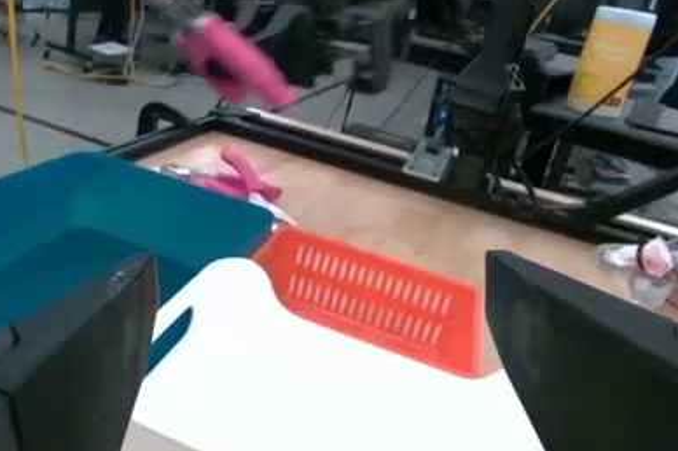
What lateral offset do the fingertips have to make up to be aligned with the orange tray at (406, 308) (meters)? Right: 0.096 meters
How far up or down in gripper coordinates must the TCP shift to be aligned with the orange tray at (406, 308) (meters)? Down: 0.189 meters
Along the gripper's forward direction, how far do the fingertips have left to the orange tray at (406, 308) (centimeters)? Roughly 27.3 centimeters
